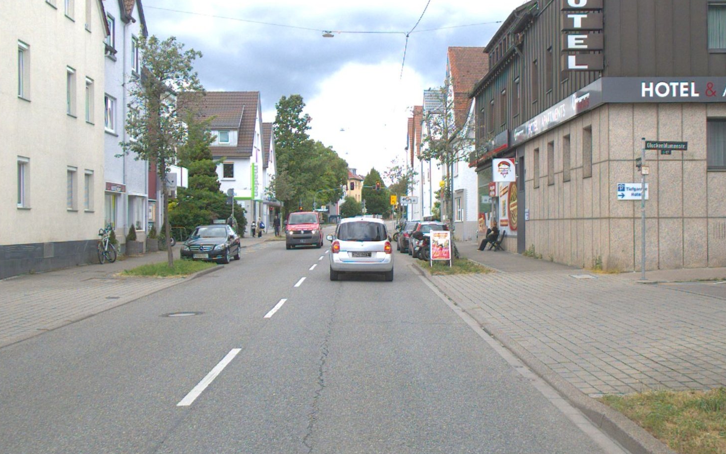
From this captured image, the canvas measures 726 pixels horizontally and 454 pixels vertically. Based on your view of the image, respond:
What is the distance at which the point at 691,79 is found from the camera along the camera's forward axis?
66.7 feet

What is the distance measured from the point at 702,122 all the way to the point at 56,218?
60.9 ft

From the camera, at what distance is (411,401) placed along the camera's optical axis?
23.1 ft

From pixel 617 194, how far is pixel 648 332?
1060 cm

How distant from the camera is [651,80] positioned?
20.3m

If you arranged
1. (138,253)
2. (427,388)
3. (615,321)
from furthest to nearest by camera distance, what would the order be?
(138,253), (615,321), (427,388)

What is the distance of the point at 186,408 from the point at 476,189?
43.2 metres

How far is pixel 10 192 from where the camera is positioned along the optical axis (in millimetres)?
21115

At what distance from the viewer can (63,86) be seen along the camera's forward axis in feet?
81.9

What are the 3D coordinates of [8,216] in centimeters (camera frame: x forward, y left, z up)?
(2099, 924, 26)

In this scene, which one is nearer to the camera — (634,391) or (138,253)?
(634,391)

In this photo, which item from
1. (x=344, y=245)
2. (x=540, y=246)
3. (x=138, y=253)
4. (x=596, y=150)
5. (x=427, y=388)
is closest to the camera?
(x=427, y=388)

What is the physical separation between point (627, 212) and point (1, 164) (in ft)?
52.8

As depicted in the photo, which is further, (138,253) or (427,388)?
(138,253)

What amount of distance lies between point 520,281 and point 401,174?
39.0m

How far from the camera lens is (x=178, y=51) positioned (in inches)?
995

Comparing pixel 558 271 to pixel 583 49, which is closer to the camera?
pixel 583 49

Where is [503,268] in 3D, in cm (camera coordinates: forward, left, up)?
(2491, -438, -122)

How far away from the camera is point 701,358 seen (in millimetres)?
8641

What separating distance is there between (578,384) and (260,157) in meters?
71.2

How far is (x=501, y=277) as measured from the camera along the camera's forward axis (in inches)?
817

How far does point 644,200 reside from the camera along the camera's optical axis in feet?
66.9

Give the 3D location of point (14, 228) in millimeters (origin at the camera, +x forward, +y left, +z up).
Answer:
(21354, 9236, -48)
